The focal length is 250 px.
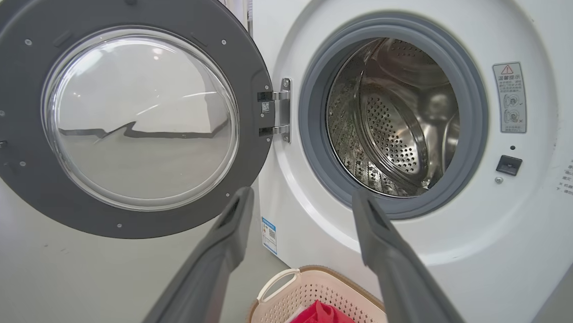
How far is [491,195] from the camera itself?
12.94 inches

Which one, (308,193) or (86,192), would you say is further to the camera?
(308,193)

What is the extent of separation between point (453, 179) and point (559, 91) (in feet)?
0.52

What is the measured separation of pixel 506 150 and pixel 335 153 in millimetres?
357

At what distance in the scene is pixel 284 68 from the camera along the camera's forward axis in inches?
22.06

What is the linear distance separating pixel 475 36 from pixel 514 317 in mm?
389

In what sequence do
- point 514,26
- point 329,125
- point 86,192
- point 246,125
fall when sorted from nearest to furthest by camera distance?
point 514,26 < point 86,192 < point 246,125 < point 329,125

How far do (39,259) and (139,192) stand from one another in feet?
2.07

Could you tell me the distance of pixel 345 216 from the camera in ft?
1.77

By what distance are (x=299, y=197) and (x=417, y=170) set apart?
0.41 metres

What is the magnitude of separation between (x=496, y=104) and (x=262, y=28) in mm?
458

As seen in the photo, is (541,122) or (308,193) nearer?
(541,122)

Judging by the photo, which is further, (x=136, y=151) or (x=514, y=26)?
(x=136, y=151)

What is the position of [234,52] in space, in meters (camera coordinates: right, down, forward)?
(-0.098, -0.204, 0.479)

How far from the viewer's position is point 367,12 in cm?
39.6

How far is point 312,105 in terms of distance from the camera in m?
0.55

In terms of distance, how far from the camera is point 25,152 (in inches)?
14.95

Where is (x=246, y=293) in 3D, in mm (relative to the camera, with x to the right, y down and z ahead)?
(-113, 371, 680)

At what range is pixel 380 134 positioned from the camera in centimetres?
83.7

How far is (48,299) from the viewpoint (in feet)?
2.08

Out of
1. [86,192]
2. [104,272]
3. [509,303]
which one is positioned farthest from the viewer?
[104,272]

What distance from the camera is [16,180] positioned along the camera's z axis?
384 millimetres

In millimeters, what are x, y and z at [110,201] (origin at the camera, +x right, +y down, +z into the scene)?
(-319, 73, 451)
